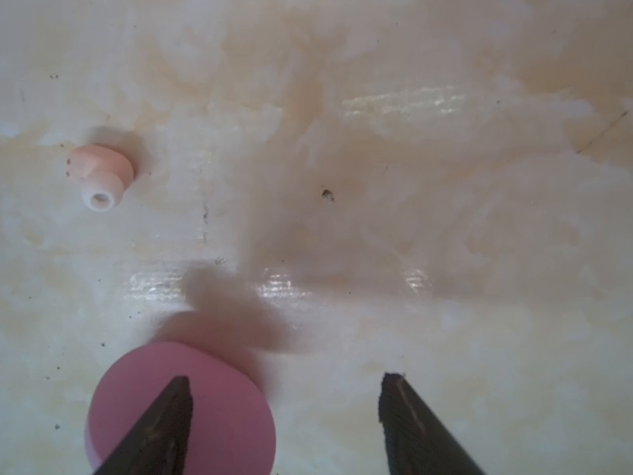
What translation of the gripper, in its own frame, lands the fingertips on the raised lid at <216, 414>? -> The gripper should go 0.9 inches left, 0.9 inches down and 0.3 inches forward.
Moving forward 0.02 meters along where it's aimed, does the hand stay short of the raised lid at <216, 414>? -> No.
